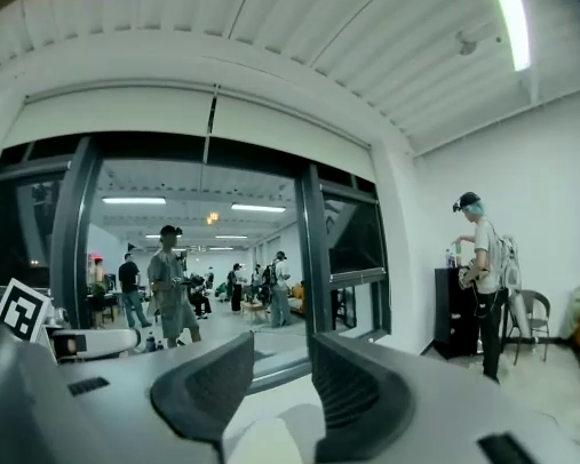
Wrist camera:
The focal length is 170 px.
what is distance of the point at <140, 319> to the camera
I need it in meters. 2.91 m.
The point at <275, 127> and the point at <174, 327>: which of them is farther from the lens? The point at <174, 327>.
From where the camera sits, does the point at <273, 103> lie nearer than the point at <187, 310>? True or false? True.
which one is more distant the point at <198, 153> or the point at <192, 165> The point at <192, 165>.
Work out how far the point at <198, 153> is from the point at <192, 165>. I need it in meters. 1.49 m.
